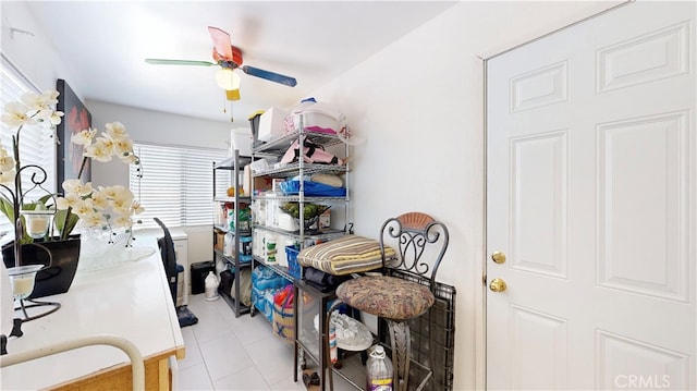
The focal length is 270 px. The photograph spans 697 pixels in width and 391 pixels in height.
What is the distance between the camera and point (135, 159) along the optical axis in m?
1.16

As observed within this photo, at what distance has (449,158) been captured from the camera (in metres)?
1.53

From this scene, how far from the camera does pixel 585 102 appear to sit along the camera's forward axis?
107 cm

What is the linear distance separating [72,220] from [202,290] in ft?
8.64

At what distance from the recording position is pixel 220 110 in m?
3.38

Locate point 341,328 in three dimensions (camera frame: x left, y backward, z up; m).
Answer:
(0.05, -1.80, -0.90)

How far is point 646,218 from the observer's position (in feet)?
3.13

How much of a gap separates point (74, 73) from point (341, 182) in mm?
2557

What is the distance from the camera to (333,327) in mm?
1773

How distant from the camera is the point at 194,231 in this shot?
374 cm

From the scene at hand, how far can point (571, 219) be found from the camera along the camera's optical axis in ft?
3.66

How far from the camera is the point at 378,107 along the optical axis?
2.02 m

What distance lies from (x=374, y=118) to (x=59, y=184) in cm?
254

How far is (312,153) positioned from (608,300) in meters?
1.83

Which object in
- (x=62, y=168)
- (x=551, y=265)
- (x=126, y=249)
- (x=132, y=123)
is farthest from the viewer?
(x=132, y=123)

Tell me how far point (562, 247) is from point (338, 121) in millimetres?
1685

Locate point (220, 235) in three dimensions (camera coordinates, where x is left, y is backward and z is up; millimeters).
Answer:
(1693, -3518, -533)

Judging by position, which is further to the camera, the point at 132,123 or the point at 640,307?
the point at 132,123

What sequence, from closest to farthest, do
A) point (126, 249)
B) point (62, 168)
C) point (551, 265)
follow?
point (551, 265) < point (126, 249) < point (62, 168)

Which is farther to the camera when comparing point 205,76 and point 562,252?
point 205,76

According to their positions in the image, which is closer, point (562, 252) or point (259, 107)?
point (562, 252)

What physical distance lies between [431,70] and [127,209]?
173 centimetres

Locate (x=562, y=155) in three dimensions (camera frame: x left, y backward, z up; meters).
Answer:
(-0.91, -1.13, 0.17)
